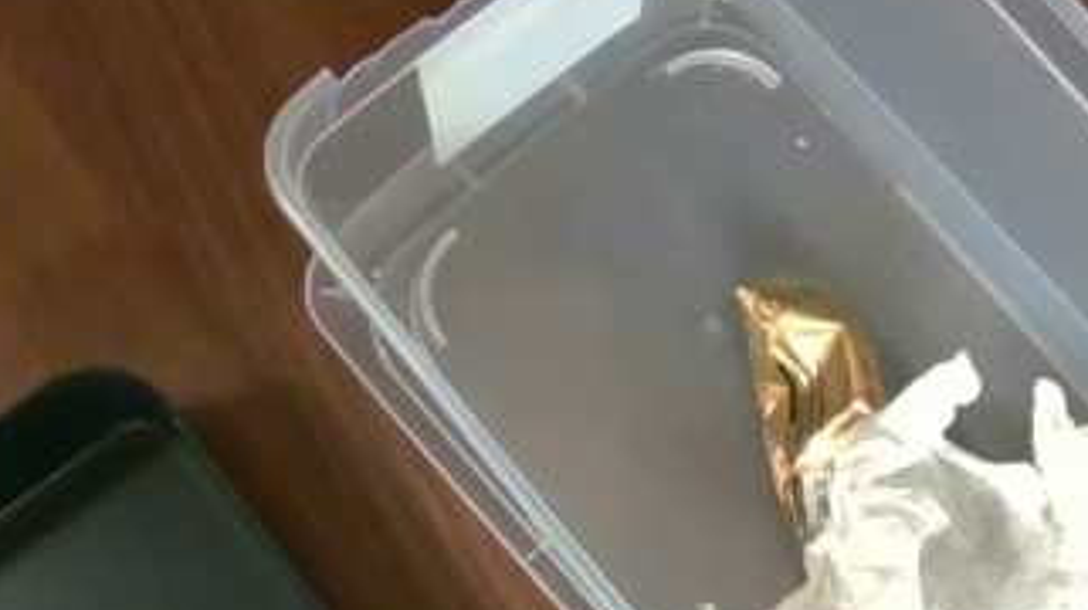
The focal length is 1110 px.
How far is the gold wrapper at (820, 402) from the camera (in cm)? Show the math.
Actual span ≈ 3.8 cm
Endpoints: (762, 414), (881, 390)
Span in the image = √((881 - 762)² + (414 - 390)²) = 121 px
Distance from the camera = focal length × actual span / span in the image = 1110 × 3.8 / 121 = 34.9 cm
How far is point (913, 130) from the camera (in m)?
0.366
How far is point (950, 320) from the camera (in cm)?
36.8
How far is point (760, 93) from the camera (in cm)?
37.5
